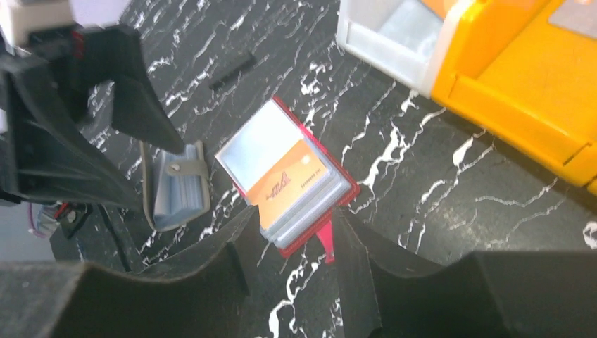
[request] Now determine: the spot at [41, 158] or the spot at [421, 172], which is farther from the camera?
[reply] spot at [421, 172]
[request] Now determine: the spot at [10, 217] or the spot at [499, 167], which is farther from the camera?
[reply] spot at [10, 217]
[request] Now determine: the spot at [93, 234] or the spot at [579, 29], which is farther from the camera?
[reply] spot at [93, 234]
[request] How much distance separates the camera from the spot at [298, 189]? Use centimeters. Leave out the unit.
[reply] 29.1
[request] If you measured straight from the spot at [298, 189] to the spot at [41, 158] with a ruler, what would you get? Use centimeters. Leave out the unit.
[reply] 20.0
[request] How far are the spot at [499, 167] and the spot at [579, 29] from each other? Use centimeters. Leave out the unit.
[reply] 12.4
